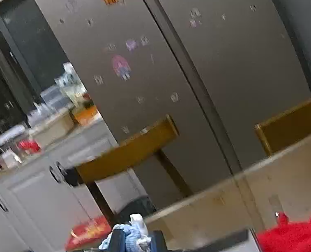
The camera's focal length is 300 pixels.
How far does the camera sit from the point at (252,161)?
=> 1.40 m
From where this photo was taken, how far away is the point at (28,74)?
=> 2.11 m
Is the point at (170,154) farther from the camera than the point at (285,232)?
=> yes
How far do you reckon the point at (28,74) is from the point at (135,230)?
=> 2.23 m
